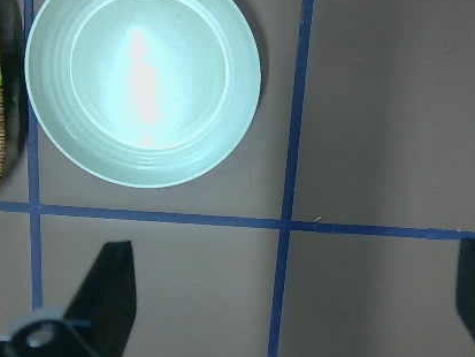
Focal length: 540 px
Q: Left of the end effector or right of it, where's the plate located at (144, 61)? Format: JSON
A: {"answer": "left"}
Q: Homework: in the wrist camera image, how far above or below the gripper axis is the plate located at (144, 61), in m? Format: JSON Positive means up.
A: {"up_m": 0.025}
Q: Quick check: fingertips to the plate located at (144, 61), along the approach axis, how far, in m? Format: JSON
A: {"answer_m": 0.317}
